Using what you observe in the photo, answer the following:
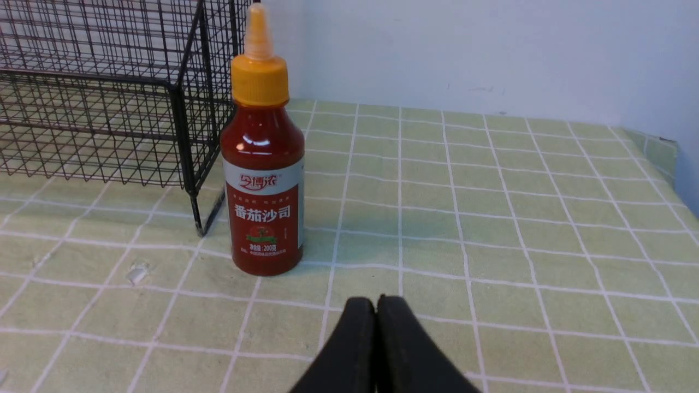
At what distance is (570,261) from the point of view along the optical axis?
1.273ft

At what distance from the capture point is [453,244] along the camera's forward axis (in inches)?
15.36

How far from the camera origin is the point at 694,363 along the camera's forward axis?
1.035ft

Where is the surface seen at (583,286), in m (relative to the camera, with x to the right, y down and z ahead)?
(0.172, 0.063, 0.366)

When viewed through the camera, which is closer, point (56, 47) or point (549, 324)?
point (549, 324)

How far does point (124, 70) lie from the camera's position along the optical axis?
584 mm

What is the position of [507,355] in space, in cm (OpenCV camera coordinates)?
(9.7, 9.5, 30.6)

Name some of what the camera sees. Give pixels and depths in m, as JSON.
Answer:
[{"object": "red bottle", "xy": [265, 179], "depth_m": 0.293}]

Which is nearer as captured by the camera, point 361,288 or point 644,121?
point 361,288

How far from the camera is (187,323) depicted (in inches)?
11.89

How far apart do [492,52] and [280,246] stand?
1.207ft

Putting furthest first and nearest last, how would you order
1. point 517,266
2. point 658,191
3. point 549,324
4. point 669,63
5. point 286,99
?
point 669,63, point 658,191, point 517,266, point 549,324, point 286,99

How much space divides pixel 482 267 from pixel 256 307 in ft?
0.55

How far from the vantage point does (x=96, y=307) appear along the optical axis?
305 millimetres

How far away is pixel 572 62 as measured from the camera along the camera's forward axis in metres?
0.56

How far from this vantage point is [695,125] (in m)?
0.60

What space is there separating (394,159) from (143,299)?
27.1 centimetres

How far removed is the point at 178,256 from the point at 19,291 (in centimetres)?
9.6
